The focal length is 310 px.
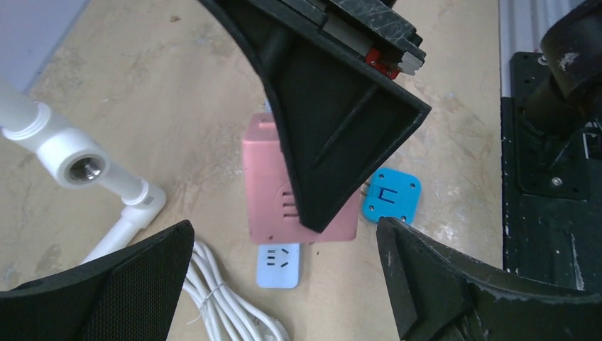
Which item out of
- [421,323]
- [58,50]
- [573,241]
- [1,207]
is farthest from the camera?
[58,50]

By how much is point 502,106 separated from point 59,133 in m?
0.471

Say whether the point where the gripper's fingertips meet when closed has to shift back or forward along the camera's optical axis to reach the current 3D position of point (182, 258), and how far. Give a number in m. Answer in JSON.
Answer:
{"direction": "back", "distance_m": 0.018}

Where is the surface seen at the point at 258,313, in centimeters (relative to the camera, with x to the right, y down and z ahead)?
(-4.6, 13.5, 29.1)

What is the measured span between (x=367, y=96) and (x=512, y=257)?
11.83 inches

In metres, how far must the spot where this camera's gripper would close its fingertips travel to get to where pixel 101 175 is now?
0.188

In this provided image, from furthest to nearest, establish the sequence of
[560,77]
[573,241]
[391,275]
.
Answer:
[573,241] > [560,77] > [391,275]

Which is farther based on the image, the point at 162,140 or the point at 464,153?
the point at 162,140

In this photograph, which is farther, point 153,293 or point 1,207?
point 1,207

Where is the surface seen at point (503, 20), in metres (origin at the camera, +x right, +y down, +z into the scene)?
(0.290, -0.224, 0.442)

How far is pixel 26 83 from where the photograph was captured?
50.0 cm

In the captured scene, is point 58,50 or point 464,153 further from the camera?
point 58,50

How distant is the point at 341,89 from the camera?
122 mm

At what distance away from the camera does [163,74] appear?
1.545 feet

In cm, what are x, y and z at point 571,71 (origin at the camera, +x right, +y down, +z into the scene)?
(23.2, -8.9, 26.3)

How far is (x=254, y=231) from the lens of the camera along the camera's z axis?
15.9cm

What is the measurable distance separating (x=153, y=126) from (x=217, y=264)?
0.735ft

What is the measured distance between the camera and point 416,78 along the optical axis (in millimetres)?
420

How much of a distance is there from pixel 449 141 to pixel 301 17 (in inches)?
12.98

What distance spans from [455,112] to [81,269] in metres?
0.415

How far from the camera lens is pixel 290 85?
0.401ft

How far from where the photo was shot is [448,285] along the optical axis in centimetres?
7.9

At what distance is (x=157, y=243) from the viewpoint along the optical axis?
0.355ft

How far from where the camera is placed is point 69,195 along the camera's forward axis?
40.4 centimetres

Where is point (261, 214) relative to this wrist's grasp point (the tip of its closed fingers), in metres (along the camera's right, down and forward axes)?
(-0.015, -0.003, 0.008)

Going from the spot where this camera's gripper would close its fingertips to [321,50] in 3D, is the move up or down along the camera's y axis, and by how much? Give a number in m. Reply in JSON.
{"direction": "up", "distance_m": 0.070}

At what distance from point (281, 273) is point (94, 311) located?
0.248 metres
